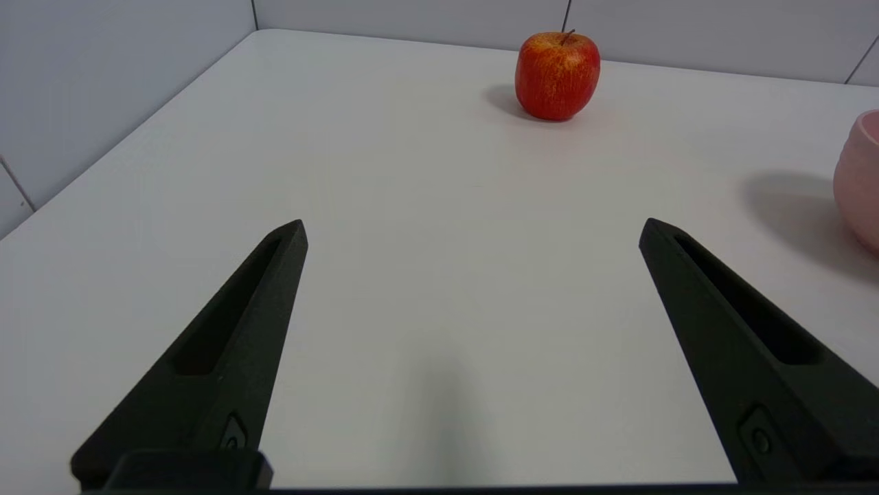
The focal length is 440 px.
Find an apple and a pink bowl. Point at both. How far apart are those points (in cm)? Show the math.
Apple: pixel (560, 60), depth: about 39.2 cm
Pink bowl: pixel (855, 177), depth: about 29.9 cm
Gap in the image plane: about 21.4 cm
Depth gap = 39.2 - 29.9 = 9.3 cm
Distance = sqrt(gap in the image plane^2 + depth gap^2) = sqrt(21.4^2 + 9.3^2) = 23.3 cm
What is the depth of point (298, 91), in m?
0.44
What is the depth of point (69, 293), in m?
0.23
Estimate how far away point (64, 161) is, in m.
0.30
